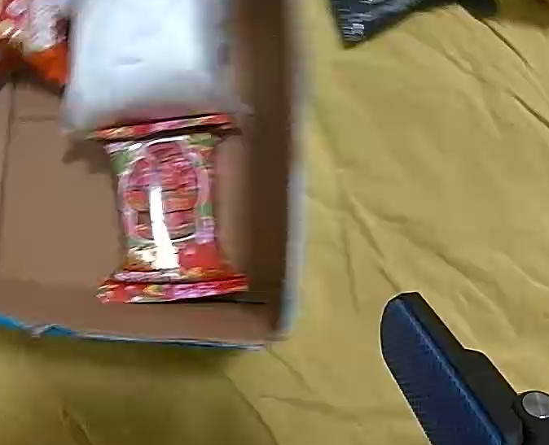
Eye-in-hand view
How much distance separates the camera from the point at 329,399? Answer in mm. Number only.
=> 283
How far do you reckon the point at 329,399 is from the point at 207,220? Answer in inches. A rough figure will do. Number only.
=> 5
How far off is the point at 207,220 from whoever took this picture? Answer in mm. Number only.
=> 263
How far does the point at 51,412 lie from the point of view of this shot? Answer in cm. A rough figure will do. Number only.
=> 30
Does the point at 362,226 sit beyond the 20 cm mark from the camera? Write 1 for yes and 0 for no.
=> 1
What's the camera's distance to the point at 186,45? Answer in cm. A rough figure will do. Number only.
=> 24
